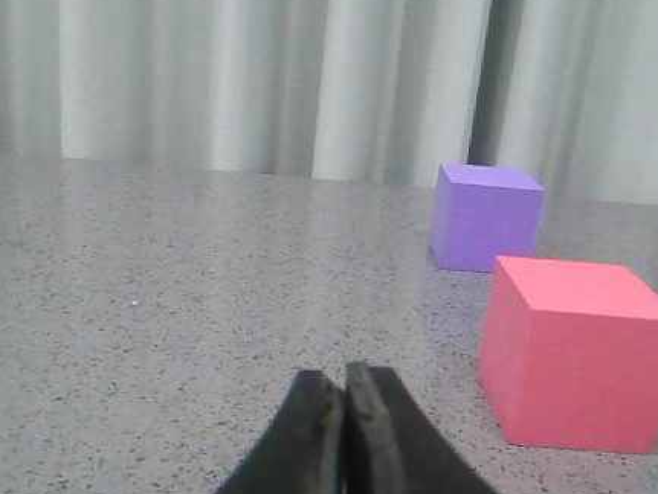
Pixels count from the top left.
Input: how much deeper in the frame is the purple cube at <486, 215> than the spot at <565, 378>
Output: Estimated 19.0 centimetres.
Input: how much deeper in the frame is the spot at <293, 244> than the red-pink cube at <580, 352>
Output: Estimated 23.0 centimetres.
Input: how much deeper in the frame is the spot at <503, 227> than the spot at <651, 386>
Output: Estimated 19.2 centimetres.
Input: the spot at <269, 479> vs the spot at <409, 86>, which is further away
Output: The spot at <409, 86> is more distant.
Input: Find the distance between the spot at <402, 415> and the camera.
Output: Close to 10.3 centimetres.
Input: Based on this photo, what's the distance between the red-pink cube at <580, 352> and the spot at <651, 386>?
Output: Looks like 3.3 centimetres.
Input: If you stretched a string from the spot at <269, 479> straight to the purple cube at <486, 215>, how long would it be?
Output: Looks like 41.7 centimetres.
